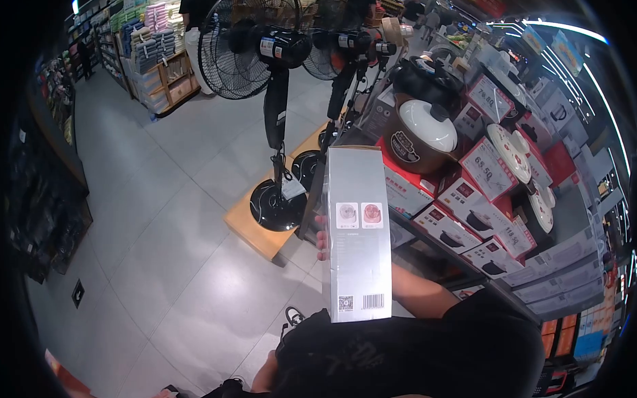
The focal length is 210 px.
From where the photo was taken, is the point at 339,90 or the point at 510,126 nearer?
the point at 510,126

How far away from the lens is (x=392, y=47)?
1.077m

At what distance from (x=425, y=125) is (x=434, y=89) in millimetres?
238

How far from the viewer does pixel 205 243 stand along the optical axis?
124.0 centimetres

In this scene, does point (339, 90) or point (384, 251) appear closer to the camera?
point (384, 251)

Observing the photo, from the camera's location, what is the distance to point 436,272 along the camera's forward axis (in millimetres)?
958

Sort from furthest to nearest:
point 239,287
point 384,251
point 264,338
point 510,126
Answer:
1. point 239,287
2. point 264,338
3. point 510,126
4. point 384,251

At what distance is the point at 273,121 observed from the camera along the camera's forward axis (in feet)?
2.283

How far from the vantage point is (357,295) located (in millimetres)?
215

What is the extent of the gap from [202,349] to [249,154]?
5.300ft

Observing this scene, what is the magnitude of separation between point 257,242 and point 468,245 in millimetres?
1061

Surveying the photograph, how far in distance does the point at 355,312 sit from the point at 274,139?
71.7cm

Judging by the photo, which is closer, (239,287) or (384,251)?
(384,251)

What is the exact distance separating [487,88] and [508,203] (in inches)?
14.18

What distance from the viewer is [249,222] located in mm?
1229

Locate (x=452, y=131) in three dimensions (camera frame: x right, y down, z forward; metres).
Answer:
(0.375, -0.192, 0.485)

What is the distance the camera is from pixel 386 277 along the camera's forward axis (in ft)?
0.732

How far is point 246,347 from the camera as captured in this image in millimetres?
996

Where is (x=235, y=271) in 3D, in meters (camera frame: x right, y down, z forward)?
(-0.547, 0.470, 1.243)

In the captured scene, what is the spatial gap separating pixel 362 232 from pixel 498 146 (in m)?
0.444

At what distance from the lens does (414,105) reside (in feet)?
1.690

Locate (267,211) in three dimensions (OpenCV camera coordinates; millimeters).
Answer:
(-353, 85, 1422)

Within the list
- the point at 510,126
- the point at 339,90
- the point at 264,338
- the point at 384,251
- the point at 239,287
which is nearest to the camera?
the point at 384,251
